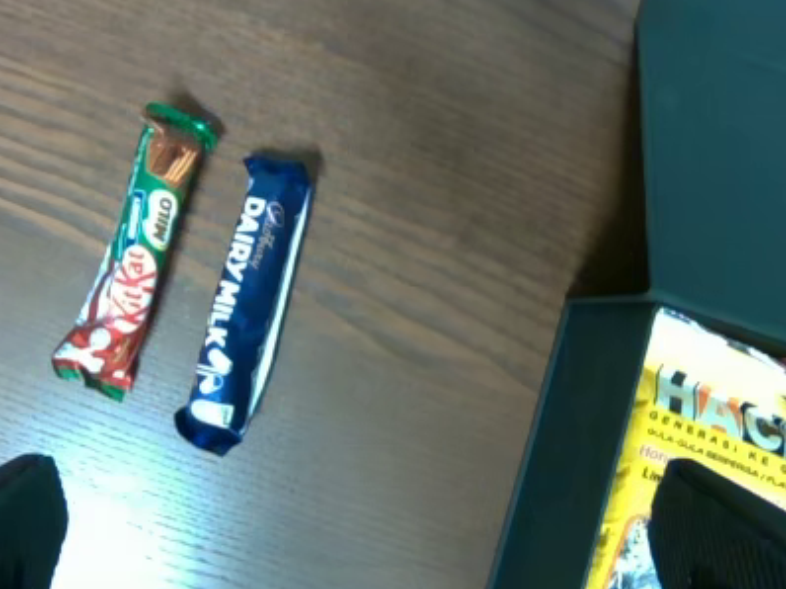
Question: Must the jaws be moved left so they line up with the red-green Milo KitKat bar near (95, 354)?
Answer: yes

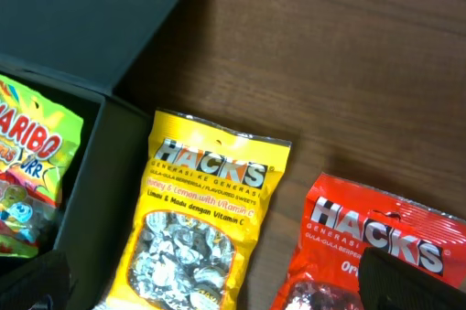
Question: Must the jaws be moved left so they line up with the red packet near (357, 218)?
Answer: no

